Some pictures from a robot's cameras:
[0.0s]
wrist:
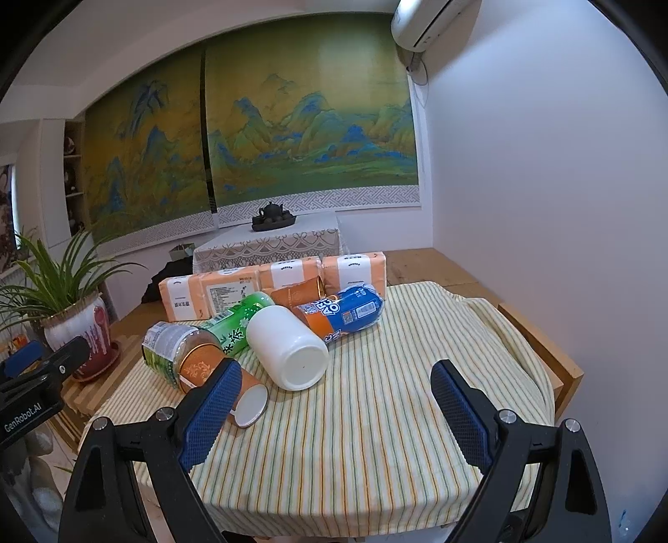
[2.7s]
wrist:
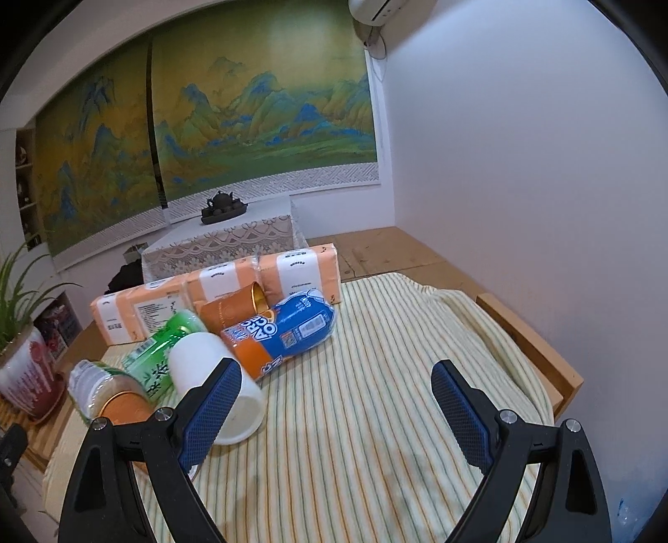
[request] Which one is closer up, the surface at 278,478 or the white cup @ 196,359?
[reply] the surface at 278,478
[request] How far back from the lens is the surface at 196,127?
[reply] 124.2 cm
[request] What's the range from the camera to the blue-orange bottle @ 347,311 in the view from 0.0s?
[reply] 34.7 cm
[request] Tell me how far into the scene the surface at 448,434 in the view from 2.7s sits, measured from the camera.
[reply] 17.7 cm
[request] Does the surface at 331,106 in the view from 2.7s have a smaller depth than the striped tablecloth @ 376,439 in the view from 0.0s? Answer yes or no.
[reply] no
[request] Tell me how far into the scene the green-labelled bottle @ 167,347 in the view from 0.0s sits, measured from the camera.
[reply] 24.3 cm
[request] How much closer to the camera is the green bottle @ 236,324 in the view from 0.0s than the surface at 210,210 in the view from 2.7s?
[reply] 79.1 cm
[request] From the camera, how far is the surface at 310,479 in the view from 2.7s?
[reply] 16.3 cm
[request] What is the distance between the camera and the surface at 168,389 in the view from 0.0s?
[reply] 28.2 cm
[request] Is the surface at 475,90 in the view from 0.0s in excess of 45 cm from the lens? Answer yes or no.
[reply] yes
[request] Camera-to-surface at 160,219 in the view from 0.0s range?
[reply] 166.7 cm
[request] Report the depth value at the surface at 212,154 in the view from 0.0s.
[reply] 152.4 cm
